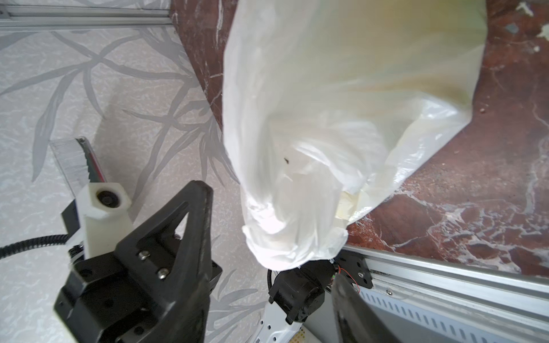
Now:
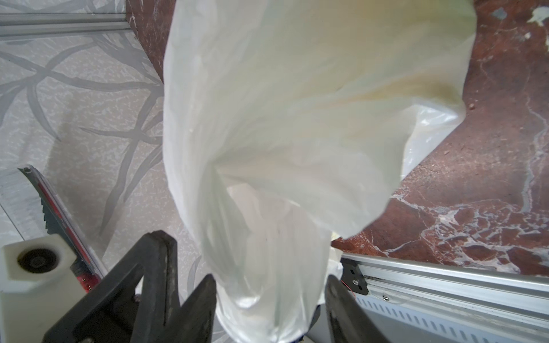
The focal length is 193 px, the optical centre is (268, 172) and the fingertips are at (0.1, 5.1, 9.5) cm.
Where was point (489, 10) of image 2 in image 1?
[502, 24]
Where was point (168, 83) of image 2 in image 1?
[231, 66]
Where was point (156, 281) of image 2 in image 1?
[197, 214]
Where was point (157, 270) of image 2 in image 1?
[199, 207]
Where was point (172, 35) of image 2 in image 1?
[238, 31]
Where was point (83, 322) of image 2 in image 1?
[143, 239]
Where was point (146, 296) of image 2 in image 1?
[190, 224]
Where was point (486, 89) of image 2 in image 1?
[496, 96]
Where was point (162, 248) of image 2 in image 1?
[203, 192]
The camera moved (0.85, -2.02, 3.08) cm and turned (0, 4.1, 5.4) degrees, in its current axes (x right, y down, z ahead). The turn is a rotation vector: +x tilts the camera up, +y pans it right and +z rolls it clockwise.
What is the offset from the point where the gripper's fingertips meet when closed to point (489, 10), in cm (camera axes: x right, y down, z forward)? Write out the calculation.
In image 1: (502, 24)
Lens distortion: small
With the camera's turn undone = (502, 24) rotated by (0, -4.1, -5.4) degrees = (457, 16)
Parallax in x = 457 - 489 = -32 px
Pixels from centre = 457 - 268 = 189 px
Depth = (focal length * move right - pixels from centre * move ahead) / parallax = (193 * 0.85 - 189 * 3.08) / (-32) = (164.05 - 582.12) / (-32) = -418.07 / (-32) = 13.1 cm
Right of the camera ≈ 15.0 cm
Down from the camera ≈ -10.3 cm
From the fingertips = (right, down, depth) - fingertips = (15.0, -10.3, 13.1) - (0.1, 5.1, 9.5) = (14.9, -15.4, 3.6) cm
Would the fingertips close on that exact spot? no
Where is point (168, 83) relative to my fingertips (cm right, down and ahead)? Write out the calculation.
In image 1: (231, 66)
Lens distortion: small
With the camera's turn undone = (231, 66) rotated by (0, -4.1, -5.4) degrees = (206, 69)
Parallax in x = 206 - 168 = 38 px
Pixels from centre = 206 - 268 = -62 px
Depth = (focal length * move right - pixels from centre * move ahead) / parallax = (193 * 0.85 - (-62) * 3.08) / 38 = (164.05 - (-190.96)) / 38 = 355.01 / 38 = 9.3 cm
Right of the camera ≈ -4.8 cm
Down from the camera ≈ -4.1 cm
From the fingertips = (right, down, depth) - fingertips = (-4.8, -4.1, 9.3) - (0.1, 5.1, 9.5) = (-4.9, -9.2, -0.2) cm
Would the fingertips close on that exact spot? no
